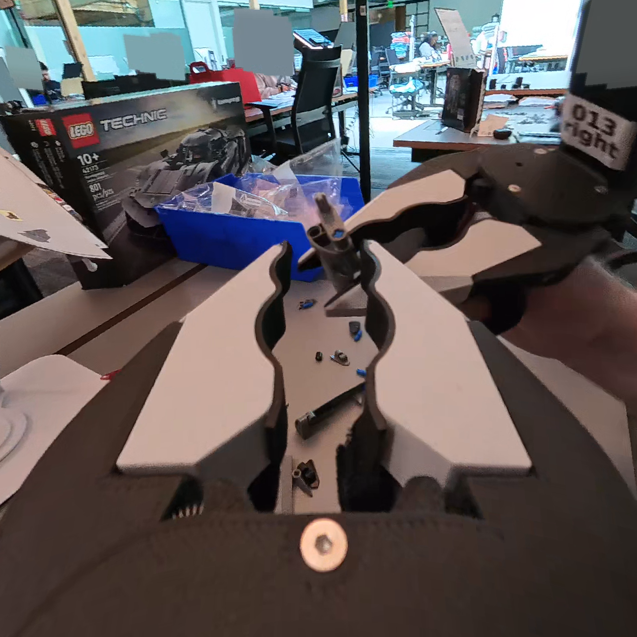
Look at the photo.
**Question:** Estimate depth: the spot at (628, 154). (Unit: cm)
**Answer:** around 16.5 cm

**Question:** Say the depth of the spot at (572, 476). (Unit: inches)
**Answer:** around 2.5 in

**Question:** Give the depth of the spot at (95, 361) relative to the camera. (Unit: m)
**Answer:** around 0.467 m

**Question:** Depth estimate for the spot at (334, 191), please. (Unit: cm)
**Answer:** around 61.6 cm

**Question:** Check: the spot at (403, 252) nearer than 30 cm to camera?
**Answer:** yes

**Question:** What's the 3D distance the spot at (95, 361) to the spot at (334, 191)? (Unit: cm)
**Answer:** around 42.4 cm

